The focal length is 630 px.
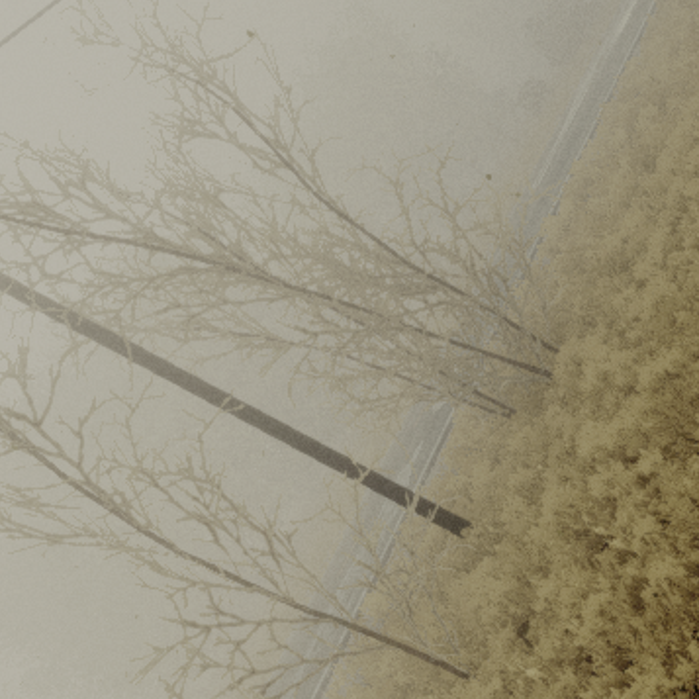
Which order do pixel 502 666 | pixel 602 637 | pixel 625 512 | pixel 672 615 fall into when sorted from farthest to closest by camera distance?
1. pixel 502 666
2. pixel 625 512
3. pixel 602 637
4. pixel 672 615

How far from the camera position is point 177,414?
34.9 metres

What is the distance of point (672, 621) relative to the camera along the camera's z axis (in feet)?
16.6

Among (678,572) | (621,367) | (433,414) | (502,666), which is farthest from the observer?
(433,414)

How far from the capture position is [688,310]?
6.56 m

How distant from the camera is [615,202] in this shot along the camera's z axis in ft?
40.9

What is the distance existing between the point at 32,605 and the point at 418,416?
24.9 meters

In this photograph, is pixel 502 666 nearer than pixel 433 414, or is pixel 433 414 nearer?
pixel 502 666

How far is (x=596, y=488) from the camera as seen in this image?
22.8 feet

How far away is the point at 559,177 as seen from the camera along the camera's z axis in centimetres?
2020

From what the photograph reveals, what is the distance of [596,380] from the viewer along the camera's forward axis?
27.8 ft

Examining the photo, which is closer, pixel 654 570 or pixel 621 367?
pixel 654 570

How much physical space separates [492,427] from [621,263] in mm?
4637

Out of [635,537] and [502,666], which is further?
[502,666]

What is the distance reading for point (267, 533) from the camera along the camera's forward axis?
8208 millimetres

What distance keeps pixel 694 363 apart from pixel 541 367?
4.50 m

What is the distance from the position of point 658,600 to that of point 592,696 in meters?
1.08
